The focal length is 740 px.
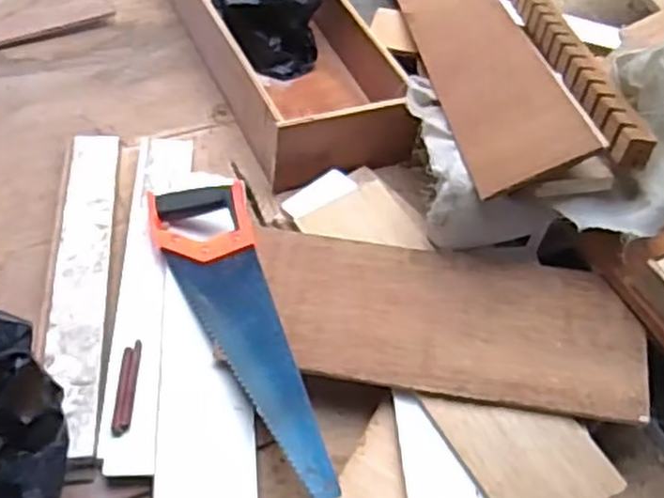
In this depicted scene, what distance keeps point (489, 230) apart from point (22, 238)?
589mm

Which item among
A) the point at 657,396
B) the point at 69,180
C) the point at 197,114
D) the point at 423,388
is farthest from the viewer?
the point at 197,114

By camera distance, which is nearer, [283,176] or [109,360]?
[109,360]

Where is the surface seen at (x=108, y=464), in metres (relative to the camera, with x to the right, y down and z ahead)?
(-0.223, 0.215, 0.743)

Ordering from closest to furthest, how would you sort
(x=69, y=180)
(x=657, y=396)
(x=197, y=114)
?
1. (x=657, y=396)
2. (x=69, y=180)
3. (x=197, y=114)

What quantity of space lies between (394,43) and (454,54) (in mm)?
144

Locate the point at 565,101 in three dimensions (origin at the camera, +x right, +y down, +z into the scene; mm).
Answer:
(264, -166, 835)

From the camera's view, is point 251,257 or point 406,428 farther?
point 251,257

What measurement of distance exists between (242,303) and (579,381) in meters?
0.374

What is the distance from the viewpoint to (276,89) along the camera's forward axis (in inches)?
44.62

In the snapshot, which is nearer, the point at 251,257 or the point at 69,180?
the point at 251,257

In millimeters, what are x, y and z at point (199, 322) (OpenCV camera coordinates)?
(-148, 83, 833)

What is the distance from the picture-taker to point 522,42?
97.2 cm

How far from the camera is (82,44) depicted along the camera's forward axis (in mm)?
1220

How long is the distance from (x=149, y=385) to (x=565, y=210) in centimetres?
48.5

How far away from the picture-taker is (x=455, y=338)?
2.610 feet

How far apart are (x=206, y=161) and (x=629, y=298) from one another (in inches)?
23.11

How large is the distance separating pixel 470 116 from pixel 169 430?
1.659 feet

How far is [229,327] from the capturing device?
824 mm

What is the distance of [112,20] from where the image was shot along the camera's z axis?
49.29 inches

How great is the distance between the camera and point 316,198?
97.3cm

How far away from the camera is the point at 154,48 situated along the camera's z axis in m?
1.223

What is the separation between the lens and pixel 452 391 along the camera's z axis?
0.772 meters
